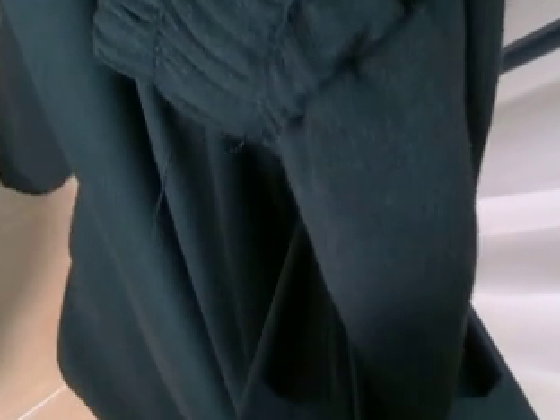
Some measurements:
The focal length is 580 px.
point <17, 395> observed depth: 104 cm
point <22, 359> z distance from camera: 105 cm
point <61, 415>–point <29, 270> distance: 28 cm
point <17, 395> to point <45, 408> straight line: 6 cm
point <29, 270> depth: 109 cm
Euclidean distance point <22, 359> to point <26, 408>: 9 cm
